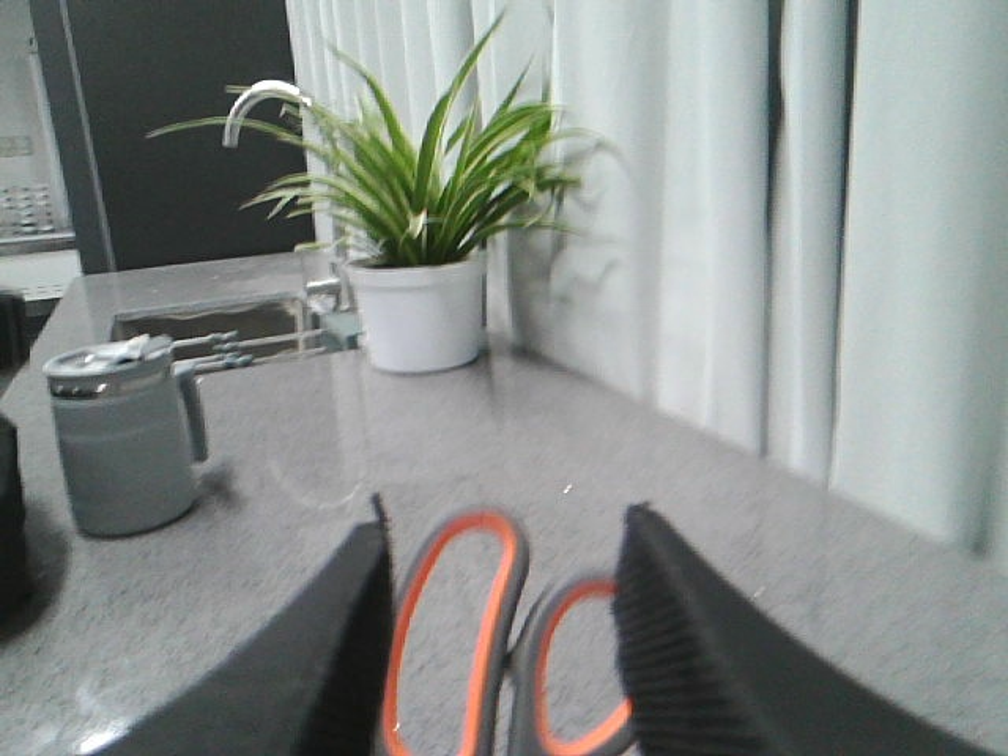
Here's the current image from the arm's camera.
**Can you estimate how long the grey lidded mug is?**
148 mm or so.

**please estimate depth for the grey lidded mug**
It's about 560 mm away.

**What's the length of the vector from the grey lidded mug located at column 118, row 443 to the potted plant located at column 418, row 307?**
Estimated: 423 mm.

